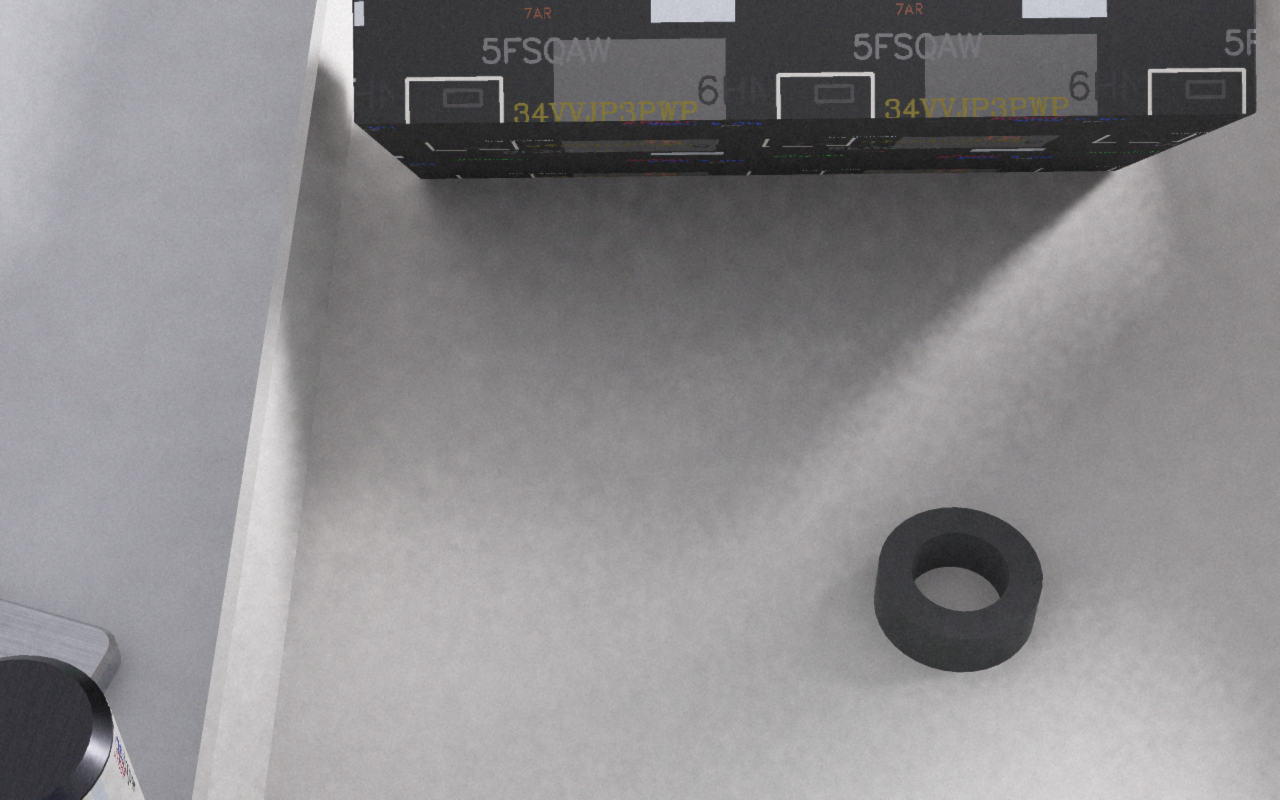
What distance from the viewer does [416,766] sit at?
64.2 centimetres

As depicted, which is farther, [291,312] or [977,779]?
[291,312]

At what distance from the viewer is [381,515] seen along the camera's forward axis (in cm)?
70.9

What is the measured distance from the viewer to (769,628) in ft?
2.218

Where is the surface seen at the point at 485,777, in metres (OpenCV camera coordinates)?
(-0.049, 0.119, 0.640)

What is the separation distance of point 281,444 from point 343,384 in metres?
0.080

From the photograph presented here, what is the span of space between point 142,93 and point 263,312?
0.146 m

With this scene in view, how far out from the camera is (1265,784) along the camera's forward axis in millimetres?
635

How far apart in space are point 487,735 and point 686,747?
0.064 m

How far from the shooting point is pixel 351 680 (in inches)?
26.14

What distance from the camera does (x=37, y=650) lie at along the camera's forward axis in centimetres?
66.2

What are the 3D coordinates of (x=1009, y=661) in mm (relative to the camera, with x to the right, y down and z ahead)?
(121, 86, 667)

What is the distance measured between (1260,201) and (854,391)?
7.73 inches

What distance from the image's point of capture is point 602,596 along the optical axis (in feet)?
2.248

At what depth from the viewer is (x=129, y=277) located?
0.792 metres

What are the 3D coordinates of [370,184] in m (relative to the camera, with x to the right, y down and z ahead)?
(-0.109, -0.087, 0.821)

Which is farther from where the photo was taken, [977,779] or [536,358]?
[536,358]

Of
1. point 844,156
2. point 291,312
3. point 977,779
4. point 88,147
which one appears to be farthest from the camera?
point 88,147

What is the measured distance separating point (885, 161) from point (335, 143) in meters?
0.215

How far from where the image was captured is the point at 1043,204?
2.657 feet

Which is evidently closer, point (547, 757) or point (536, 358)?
point (547, 757)

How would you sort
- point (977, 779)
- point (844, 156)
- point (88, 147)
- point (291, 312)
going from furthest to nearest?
point (88, 147) → point (844, 156) → point (291, 312) → point (977, 779)

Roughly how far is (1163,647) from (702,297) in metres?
0.220
